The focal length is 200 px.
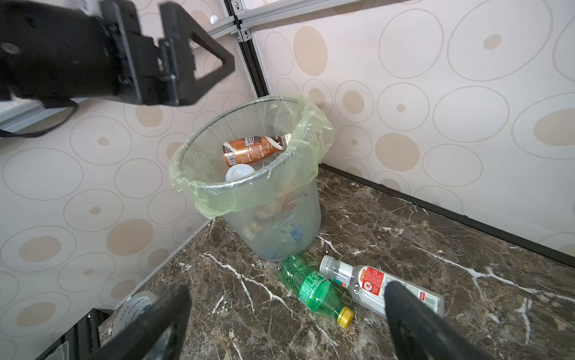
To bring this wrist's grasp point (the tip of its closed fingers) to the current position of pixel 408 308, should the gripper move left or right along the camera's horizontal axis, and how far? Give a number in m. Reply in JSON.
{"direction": "right", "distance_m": 0.046}

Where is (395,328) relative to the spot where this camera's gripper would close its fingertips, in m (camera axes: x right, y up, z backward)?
(0.046, -0.009, 0.009)

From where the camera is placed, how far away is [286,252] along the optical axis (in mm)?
469

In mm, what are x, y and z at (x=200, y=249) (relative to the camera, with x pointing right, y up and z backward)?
(-248, -191, -584)

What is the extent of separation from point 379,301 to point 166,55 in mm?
416

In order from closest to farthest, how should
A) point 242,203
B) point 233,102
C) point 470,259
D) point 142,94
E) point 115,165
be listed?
point 142,94
point 242,203
point 470,259
point 115,165
point 233,102

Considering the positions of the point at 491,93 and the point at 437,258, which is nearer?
the point at 491,93

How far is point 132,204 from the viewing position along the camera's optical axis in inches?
20.95

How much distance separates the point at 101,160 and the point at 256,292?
45.4 centimetres

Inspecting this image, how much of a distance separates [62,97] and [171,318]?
16.7cm

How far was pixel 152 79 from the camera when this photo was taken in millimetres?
159

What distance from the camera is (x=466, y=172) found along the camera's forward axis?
420mm

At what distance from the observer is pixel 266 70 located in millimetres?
640

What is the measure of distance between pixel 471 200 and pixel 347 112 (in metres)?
0.34

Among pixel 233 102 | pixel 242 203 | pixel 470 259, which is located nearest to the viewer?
pixel 242 203

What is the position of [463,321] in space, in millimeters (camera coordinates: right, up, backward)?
(296, -222, -335)

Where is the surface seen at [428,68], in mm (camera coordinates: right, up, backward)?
(253, 183, -358)

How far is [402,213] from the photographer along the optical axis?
1.617 ft

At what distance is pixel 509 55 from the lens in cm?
28.5

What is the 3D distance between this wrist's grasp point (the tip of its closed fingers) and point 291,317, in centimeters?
37.1

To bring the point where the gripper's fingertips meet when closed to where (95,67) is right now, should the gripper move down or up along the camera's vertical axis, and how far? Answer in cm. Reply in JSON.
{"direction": "up", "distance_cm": 12.5}

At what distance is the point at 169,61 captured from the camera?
6.17 inches

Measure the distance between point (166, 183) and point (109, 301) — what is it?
34.3cm

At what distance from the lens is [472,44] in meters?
0.30

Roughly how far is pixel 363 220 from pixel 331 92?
319 mm

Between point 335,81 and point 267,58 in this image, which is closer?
point 335,81
